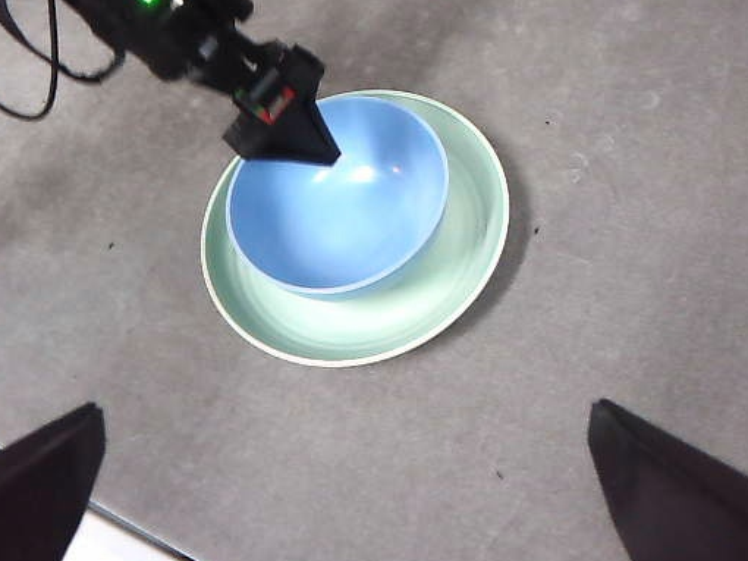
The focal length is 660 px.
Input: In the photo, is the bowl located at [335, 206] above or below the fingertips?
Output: above
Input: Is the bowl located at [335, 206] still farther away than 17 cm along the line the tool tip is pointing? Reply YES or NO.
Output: YES
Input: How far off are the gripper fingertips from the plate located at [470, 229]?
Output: approximately 309 mm
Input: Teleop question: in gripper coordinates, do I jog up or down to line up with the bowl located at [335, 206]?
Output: down
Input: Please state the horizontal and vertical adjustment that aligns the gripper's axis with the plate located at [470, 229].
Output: 78 mm to the right, 59 mm down
